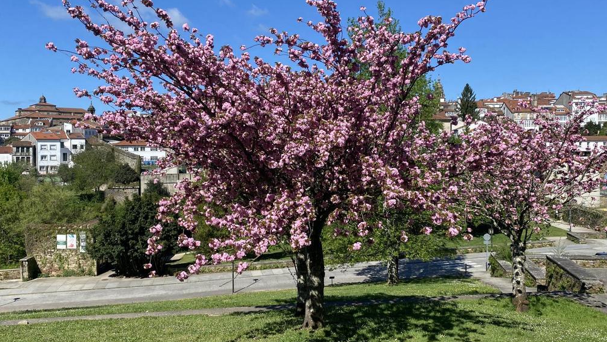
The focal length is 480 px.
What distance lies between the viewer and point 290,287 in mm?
30115

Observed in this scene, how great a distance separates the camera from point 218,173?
11.4 meters

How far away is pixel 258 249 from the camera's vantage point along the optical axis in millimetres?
9065

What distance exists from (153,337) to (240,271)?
16.3 ft

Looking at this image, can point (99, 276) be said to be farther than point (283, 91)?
Yes

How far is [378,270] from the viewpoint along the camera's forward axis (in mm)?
36206

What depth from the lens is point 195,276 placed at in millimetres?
34763

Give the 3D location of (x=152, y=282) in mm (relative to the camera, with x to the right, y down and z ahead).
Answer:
(-10310, 7650, 32965)

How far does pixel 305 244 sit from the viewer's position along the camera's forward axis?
9.10m

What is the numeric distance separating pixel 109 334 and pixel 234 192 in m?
5.78

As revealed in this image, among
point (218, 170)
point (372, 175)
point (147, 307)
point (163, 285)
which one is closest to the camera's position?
point (372, 175)

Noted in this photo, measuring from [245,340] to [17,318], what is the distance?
1189 centimetres

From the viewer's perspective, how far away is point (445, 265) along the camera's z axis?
36993mm

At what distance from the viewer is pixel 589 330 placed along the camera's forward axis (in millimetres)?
12592

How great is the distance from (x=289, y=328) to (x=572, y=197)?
9333mm

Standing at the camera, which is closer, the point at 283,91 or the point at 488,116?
the point at 283,91

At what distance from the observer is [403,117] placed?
11764mm

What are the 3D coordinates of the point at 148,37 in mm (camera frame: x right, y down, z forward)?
(-3064, -2644, 9549)

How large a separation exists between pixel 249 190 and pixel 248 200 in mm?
393

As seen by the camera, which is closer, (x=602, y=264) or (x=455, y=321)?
(x=455, y=321)

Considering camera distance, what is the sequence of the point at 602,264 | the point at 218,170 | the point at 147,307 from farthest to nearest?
1. the point at 602,264
2. the point at 147,307
3. the point at 218,170

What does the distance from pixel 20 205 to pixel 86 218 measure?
23.6ft

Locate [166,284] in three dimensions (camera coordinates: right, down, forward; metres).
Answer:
(-9.23, 7.64, 32.39)
